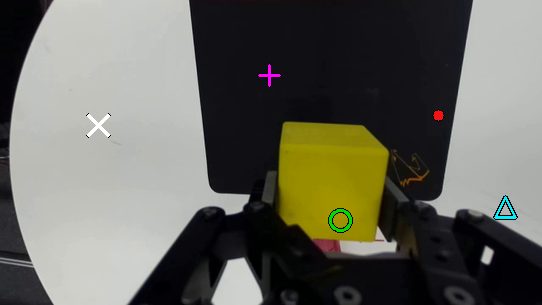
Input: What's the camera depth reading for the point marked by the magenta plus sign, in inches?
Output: 16.9 inches
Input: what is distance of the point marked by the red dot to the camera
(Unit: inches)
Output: 16.1 inches
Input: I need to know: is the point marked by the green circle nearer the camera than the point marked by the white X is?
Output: yes
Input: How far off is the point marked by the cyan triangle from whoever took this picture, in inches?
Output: 17.1 inches
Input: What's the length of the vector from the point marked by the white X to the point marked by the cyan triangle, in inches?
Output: 26.2 inches
